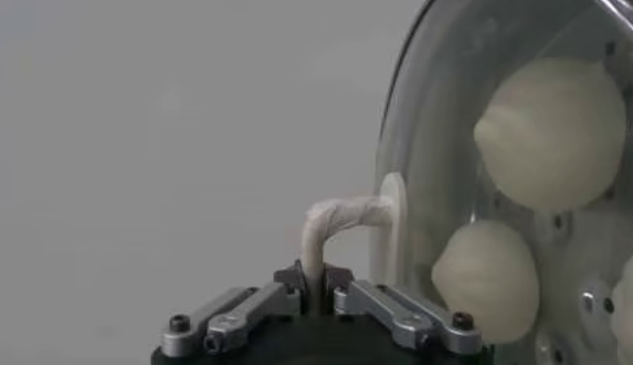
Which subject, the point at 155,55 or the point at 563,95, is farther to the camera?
the point at 155,55

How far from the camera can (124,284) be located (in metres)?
0.504

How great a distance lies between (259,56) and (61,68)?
0.236 meters

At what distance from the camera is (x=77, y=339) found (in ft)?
1.633

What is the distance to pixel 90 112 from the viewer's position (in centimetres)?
49.1

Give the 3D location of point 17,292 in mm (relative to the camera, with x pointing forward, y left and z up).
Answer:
(487, 358, -132)

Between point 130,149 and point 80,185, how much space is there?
7.5cm

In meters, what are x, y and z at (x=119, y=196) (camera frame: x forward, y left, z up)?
(0.499, 0.238, -0.016)

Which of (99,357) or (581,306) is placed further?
(99,357)

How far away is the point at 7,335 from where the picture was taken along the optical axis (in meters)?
0.486

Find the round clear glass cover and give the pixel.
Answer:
(494, 76)

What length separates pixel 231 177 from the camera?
51.4 centimetres

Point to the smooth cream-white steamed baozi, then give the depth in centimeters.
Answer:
(551, 129), 20.2 centimeters

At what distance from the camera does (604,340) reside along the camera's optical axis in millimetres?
210

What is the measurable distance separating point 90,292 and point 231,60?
32.6 centimetres

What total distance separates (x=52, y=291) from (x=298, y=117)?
1.186ft

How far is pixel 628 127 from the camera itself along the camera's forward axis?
208mm

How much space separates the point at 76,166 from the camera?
491 millimetres

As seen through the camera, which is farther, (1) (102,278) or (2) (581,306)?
(1) (102,278)
